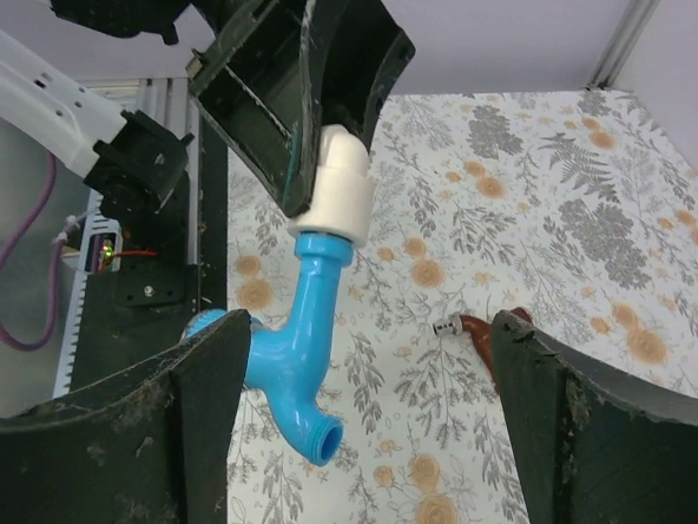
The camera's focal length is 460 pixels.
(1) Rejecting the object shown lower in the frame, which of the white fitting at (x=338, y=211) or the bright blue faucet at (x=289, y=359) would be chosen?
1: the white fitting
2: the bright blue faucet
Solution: 1: the white fitting
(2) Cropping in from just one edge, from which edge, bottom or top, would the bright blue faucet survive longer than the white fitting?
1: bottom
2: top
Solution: 2: top
